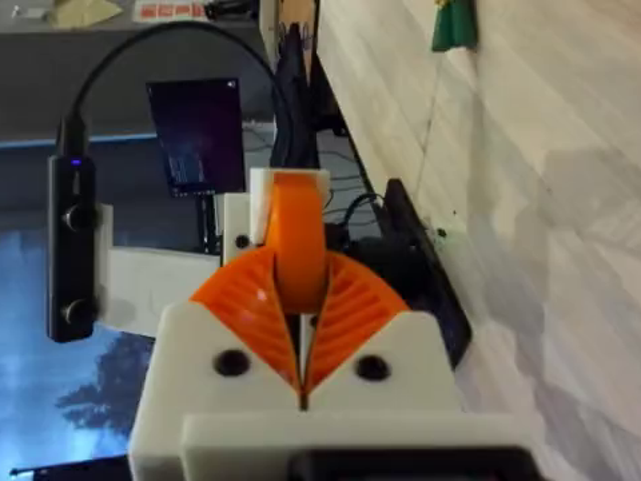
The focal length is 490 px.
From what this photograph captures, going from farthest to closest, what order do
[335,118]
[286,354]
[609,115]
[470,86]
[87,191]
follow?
1. [335,118]
2. [470,86]
3. [87,191]
4. [609,115]
5. [286,354]

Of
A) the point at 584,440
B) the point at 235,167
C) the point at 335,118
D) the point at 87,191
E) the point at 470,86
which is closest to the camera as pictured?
the point at 584,440

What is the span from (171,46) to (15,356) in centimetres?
197.2

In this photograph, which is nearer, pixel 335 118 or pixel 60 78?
pixel 335 118

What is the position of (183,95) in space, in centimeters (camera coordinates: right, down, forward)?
(-53.3, -56.5, 186.4)

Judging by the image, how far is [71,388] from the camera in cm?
243.9

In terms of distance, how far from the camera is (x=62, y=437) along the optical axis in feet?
7.685

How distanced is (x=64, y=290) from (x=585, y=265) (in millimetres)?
318

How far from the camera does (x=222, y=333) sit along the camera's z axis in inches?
5.83

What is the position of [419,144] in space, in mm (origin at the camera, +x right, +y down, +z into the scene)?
(93, -90, 467)

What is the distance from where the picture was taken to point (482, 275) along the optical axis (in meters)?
0.376

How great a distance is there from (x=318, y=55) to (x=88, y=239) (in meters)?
0.637

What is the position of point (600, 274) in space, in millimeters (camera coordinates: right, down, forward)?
(144, 17, 261)

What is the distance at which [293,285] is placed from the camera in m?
0.177

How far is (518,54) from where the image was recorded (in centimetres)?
31.0

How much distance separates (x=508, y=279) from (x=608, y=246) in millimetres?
95

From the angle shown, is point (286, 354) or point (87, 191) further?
point (87, 191)

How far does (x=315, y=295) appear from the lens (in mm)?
176

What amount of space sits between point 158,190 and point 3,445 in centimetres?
159.9

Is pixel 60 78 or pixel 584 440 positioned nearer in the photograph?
pixel 584 440

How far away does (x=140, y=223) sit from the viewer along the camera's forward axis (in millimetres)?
2923

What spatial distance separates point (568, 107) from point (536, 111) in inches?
1.09

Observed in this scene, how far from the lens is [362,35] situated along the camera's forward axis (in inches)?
23.90
